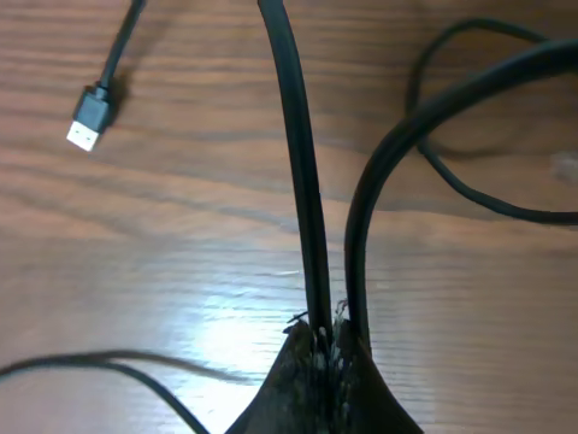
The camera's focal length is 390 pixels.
**Question:** Tell me how far into the scene the spot at pixel (240, 301) sits, measured from the camera. I need it in cm. Number only.
**Answer:** 19.9

**Question:** Let me know the depth of the spot at pixel (137, 57). I need it in cm. Number only.
**Answer:** 19.4

**Question:** What's the depth of the spot at pixel (407, 72) in this frame in cm? Number only.
**Answer:** 17.9

**Question:** Estimate how far from the lens the spot at pixel (287, 198) is. I need it in cm. Number only.
**Answer:** 19.1

**Question:** Any idea how far the spot at pixel (195, 273) is from the spot at pixel (89, 132) in cm? Number only.
**Answer:** 8.6

**Question:** What is the direct line distance between the spot at pixel (240, 301) and the spot at pixel (287, 198) in cm? Number only.
**Answer:** 5.8

**Question:** If I'm looking through this camera, how far away is the spot at pixel (195, 273) in cm? Number only.
**Answer:** 20.0

**Question:** Please tell me the depth of the spot at pixel (89, 132) as seen from the camera. I need it in cm. Number only.
**Answer:** 19.7

